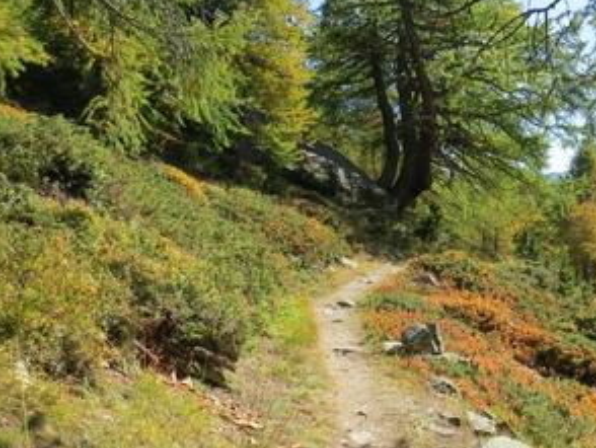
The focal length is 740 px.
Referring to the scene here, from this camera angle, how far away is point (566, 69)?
4005 millimetres

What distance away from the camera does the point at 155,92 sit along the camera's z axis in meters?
7.84

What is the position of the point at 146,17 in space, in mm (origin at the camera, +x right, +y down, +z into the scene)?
(-1279, -1803, 6708)

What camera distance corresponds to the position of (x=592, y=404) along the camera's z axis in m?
13.5

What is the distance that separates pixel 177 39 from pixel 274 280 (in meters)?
9.61

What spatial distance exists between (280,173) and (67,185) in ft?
59.2

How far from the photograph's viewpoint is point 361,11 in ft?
86.4

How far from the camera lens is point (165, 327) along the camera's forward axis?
8.94 m

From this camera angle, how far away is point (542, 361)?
15641 mm

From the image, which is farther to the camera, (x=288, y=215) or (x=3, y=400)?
(x=288, y=215)

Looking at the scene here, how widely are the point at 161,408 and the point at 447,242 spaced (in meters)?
23.6

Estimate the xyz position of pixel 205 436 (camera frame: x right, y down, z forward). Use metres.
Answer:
(-0.83, 1.99, 7.12)

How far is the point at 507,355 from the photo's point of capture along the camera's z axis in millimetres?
14634

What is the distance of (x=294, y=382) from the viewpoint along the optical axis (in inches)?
398

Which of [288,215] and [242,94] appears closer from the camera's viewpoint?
[288,215]

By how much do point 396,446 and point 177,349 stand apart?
2.77 m

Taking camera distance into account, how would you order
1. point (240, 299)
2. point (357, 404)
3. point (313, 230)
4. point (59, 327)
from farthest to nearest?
point (313, 230) → point (240, 299) → point (357, 404) → point (59, 327)

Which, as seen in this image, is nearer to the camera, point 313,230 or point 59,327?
point 59,327

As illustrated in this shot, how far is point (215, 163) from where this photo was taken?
90.3 feet

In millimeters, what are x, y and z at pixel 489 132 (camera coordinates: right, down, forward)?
(7834, -3731, 29287)

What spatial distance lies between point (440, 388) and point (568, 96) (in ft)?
24.1

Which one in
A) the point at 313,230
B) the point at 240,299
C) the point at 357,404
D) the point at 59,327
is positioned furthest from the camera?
the point at 313,230

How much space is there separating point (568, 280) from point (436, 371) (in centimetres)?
1439
